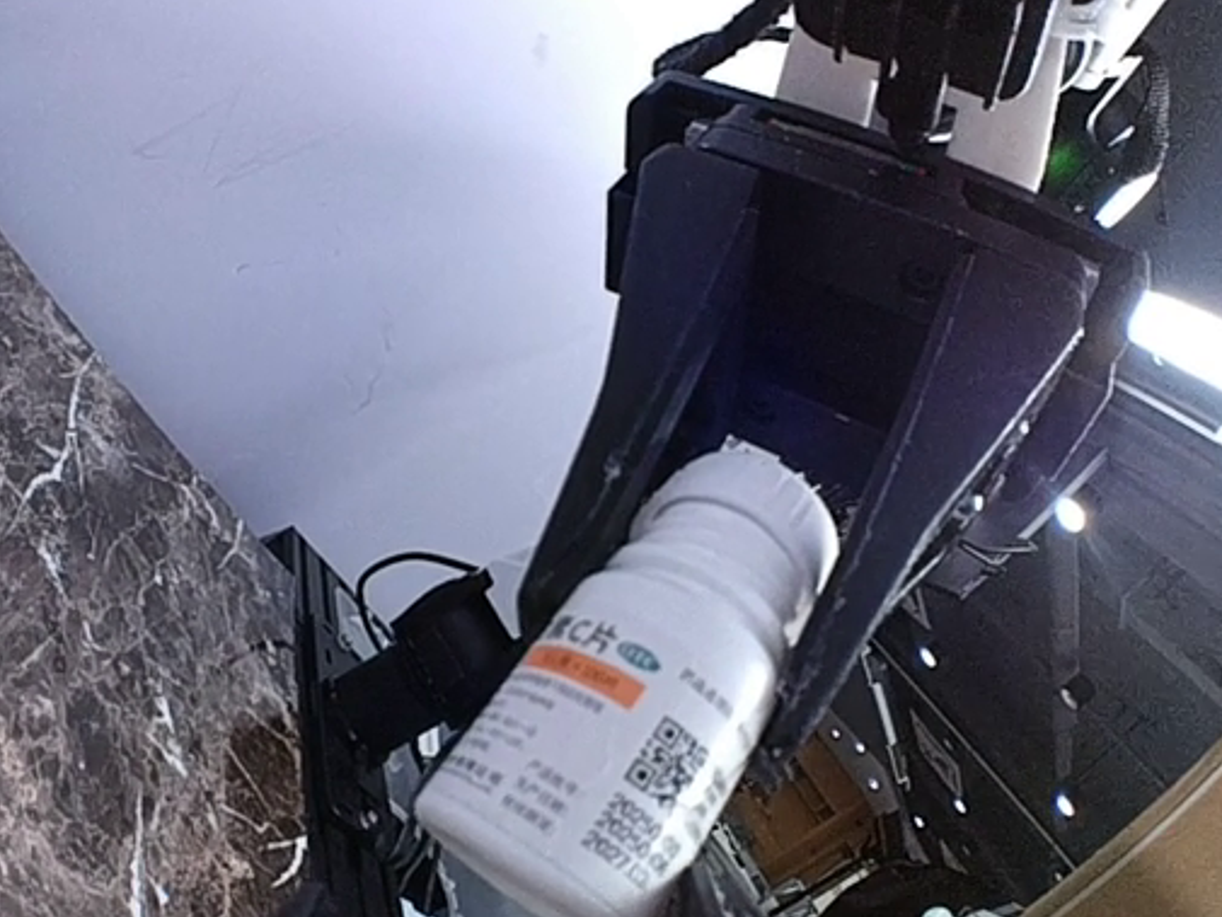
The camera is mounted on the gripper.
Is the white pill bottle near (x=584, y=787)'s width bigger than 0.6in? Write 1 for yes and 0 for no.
1
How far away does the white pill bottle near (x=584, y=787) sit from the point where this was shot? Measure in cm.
8.5
